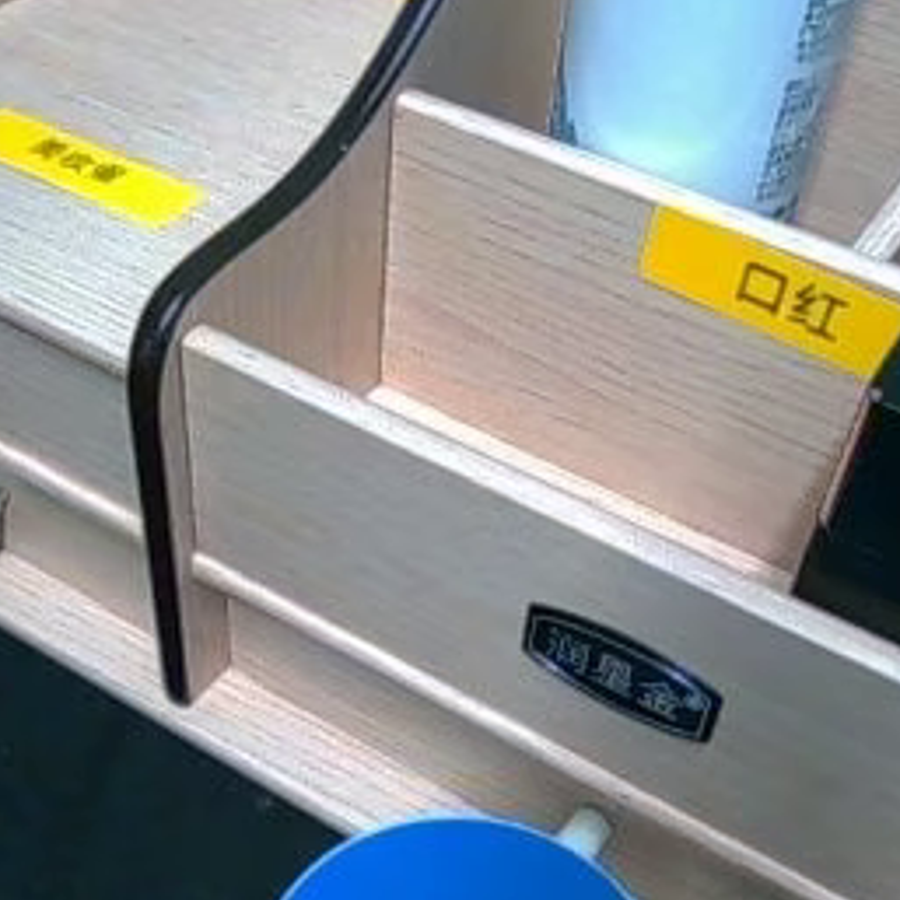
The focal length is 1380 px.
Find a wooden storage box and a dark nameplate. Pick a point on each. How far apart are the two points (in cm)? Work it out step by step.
Wooden storage box: pixel (162, 117), depth ≈ 26.2 cm
Dark nameplate: pixel (572, 649), depth ≈ 19.5 cm
Difference across the image ≈ 12.1 cm
Depth difference = 26.2 − 19.5 = 6.7 cm
Distance = √(difference across the image² + depth difference²) = √(12.1² + 6.7²) = 13.8 cm
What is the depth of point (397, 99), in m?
0.226
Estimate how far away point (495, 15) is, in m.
0.242
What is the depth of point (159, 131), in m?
0.258
